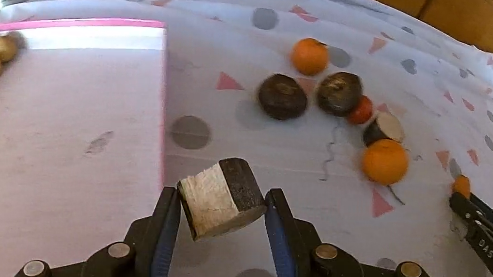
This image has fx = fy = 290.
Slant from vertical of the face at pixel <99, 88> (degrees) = 90 deg
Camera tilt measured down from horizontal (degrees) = 51 deg
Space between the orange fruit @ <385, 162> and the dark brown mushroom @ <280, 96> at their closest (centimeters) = 6.2 cm
